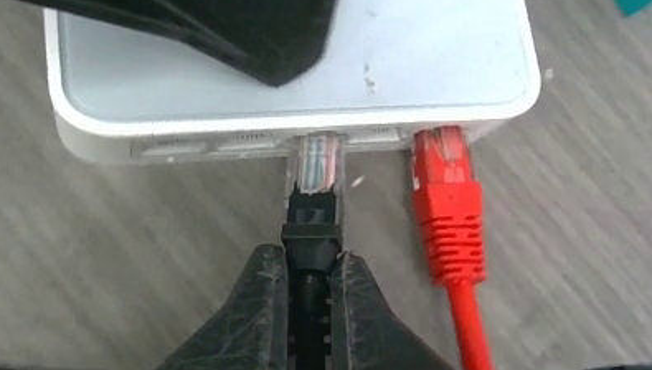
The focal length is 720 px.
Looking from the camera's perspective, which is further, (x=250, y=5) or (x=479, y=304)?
(x=479, y=304)

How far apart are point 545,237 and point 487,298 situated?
0.90 inches

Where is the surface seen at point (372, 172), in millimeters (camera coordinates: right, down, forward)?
(11, -3, 166)

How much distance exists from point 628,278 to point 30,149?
0.473 ft

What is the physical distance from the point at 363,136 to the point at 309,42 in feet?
0.090

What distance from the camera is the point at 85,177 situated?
5.79 inches

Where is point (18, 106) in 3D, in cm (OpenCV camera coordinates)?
(-6.3, -1.6, 14.7)

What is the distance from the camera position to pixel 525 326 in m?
0.168

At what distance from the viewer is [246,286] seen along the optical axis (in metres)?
0.114

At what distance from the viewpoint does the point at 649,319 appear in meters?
0.179

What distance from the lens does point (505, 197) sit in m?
0.175

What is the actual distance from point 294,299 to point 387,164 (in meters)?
0.061

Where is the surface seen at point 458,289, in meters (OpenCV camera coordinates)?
(0.028, 0.022, 0.151)

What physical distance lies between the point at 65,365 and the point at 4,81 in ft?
0.194

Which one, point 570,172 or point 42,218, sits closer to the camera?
point 42,218

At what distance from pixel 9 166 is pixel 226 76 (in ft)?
0.161

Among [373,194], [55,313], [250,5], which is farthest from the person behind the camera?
[373,194]

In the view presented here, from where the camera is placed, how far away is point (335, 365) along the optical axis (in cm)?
8.8

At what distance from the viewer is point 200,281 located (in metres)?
0.149

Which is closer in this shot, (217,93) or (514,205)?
(217,93)

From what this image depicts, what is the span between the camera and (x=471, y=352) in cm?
15.1

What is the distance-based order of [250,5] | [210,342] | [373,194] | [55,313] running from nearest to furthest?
[210,342] → [250,5] → [55,313] → [373,194]

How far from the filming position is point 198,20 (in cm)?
11.8
